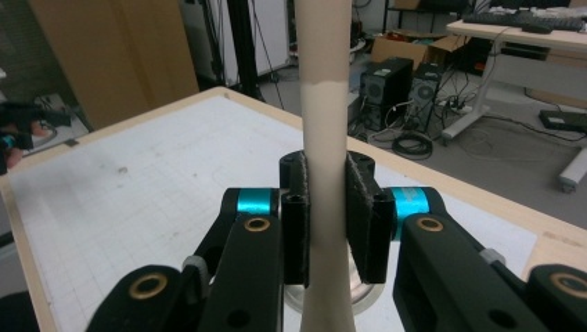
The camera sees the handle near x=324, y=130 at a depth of 9 centimeters.
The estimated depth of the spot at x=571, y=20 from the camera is 123 centimeters.
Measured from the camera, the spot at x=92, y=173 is 59 centimeters away.
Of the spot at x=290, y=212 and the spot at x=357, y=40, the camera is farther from the spot at x=357, y=40.
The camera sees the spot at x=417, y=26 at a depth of 306 centimeters.
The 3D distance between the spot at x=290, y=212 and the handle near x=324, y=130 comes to 3 centimeters.
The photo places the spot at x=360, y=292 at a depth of 34 centimeters.
